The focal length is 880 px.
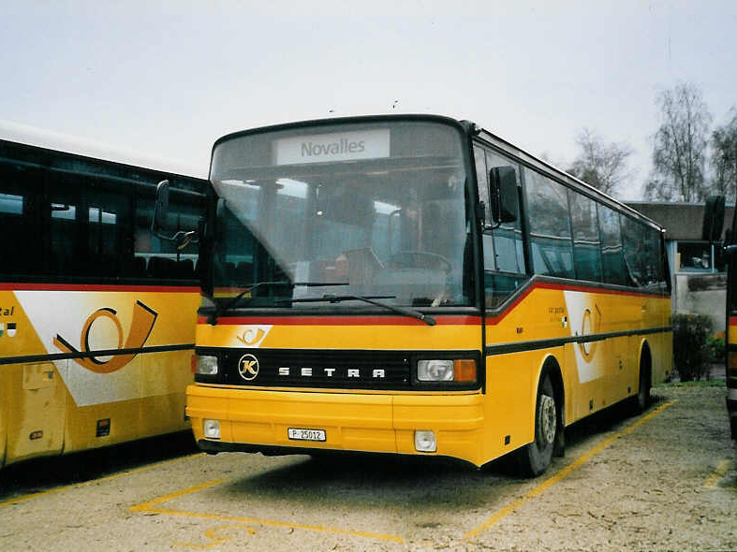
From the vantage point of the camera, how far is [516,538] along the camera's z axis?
584 centimetres

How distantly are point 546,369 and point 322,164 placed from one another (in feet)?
9.50

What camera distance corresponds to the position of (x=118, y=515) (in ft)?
22.0

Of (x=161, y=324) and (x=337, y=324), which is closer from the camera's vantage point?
(x=337, y=324)

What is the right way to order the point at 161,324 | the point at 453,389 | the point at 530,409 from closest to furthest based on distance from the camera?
the point at 453,389 < the point at 530,409 < the point at 161,324

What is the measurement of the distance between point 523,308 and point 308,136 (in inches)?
91.7

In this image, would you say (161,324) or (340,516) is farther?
(161,324)

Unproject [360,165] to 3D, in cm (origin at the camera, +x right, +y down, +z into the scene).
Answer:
(-6, -85, 674)

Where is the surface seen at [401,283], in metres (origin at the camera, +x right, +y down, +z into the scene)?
(0.24, 0.06, 6.44)

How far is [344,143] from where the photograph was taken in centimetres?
682

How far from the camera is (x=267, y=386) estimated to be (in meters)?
6.74

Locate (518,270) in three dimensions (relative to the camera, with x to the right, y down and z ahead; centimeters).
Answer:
(127, -4, 742)

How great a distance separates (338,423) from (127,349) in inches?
117

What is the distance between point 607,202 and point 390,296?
18.6ft

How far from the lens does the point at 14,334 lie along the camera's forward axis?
731 centimetres

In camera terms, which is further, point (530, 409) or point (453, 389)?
point (530, 409)

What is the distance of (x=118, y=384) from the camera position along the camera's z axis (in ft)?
27.6

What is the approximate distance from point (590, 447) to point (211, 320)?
15.6ft

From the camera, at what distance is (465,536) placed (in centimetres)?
591

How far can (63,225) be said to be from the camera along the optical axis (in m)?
7.82

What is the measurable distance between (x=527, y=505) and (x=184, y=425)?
4031 mm

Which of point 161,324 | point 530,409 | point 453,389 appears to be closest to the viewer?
point 453,389

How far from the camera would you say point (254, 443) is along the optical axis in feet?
22.3
